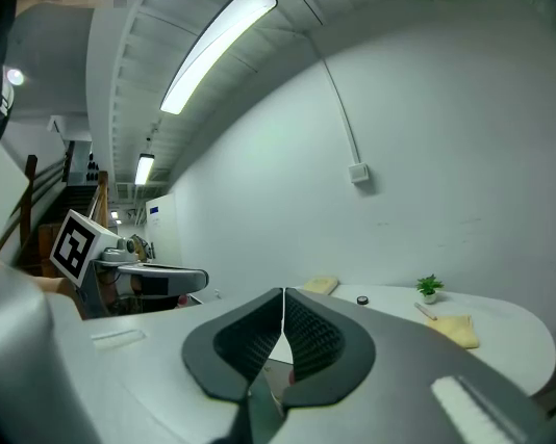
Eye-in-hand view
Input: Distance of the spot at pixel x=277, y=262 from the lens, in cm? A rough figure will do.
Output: Its depth is about 113 cm.
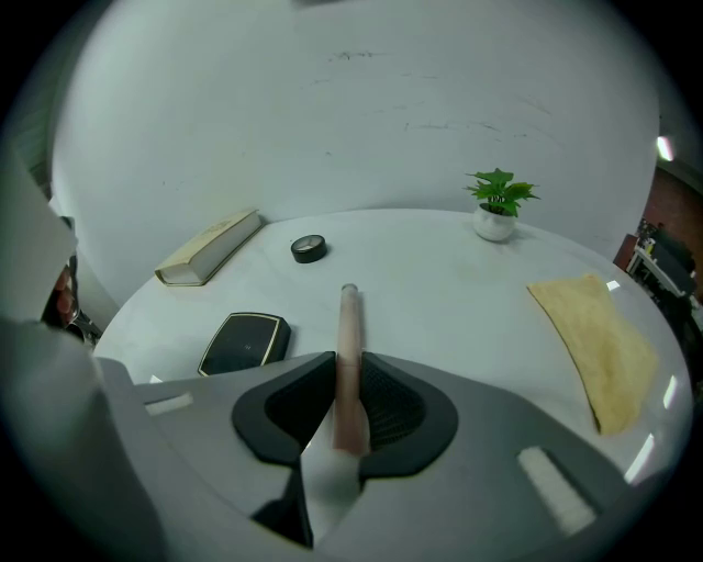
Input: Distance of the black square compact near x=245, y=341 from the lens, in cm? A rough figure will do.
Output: Its depth is about 11 cm.
